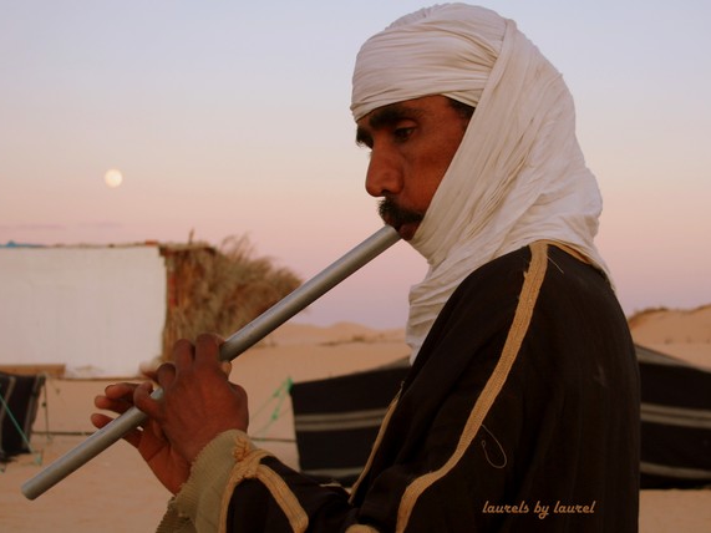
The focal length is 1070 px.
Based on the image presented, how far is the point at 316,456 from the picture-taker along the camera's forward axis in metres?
9.60

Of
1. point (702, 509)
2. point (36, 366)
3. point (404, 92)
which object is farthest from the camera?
point (36, 366)

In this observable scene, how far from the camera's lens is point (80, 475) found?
11.1 metres

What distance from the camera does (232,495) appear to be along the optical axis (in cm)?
167

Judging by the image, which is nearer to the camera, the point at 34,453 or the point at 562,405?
the point at 562,405

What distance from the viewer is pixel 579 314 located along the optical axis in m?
1.60

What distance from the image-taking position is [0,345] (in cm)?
2118

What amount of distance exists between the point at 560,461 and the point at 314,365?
23359 mm

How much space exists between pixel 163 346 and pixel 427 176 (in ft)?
66.2

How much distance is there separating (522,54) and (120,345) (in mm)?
20036

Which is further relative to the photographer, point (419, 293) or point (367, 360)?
point (367, 360)

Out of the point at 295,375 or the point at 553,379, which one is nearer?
the point at 553,379

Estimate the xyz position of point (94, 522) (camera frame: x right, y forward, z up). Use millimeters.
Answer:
(-2117, 8688, -2072)

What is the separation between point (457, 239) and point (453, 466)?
18.4 inches

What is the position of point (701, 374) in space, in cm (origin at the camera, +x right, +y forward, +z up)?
(295, 912, -92)

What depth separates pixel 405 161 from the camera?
5.95 feet

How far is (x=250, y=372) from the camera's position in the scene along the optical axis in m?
23.1

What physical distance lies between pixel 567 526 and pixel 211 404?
599 mm

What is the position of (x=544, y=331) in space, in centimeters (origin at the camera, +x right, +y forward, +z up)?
(27, 154, -9)

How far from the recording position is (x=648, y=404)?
9.09 metres

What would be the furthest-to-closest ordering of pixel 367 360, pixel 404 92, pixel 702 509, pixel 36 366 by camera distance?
pixel 367 360 > pixel 36 366 > pixel 702 509 > pixel 404 92

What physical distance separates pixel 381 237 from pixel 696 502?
786cm

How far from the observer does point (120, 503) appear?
945cm
